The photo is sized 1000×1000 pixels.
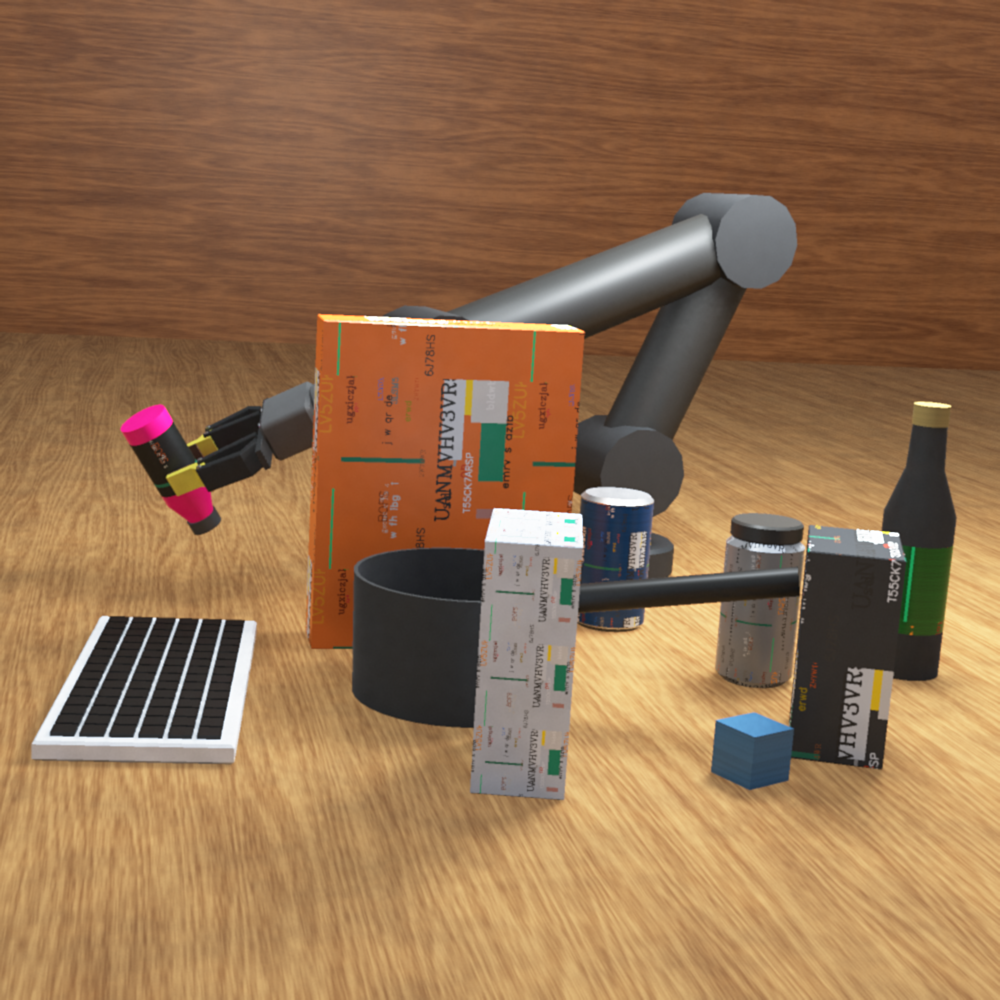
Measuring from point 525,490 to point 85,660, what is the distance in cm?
38.1

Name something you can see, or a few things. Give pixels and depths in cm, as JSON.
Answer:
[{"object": "can", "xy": [615, 549], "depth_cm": 137.3}]

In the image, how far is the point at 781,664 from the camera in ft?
4.098

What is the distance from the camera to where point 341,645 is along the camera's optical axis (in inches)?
50.73

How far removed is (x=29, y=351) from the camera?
3.264 metres

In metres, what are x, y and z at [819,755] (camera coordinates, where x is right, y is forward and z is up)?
(0.226, 1.091, -0.181)

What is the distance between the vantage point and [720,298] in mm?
1569

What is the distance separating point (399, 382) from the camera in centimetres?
125.4

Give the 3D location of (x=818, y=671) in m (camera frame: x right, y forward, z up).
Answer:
(0.223, 1.080, -0.120)

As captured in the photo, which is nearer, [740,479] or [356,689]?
[356,689]

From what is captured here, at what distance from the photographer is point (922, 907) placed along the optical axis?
2.853ft

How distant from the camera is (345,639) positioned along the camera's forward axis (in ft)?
4.227

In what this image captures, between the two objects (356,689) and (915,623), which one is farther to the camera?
(915,623)

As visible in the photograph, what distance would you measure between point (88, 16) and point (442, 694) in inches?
112.42

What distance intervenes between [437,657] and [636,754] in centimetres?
15.7

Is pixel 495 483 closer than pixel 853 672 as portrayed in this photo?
No

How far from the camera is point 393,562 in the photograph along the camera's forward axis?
123.6cm

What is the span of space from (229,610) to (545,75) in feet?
8.769
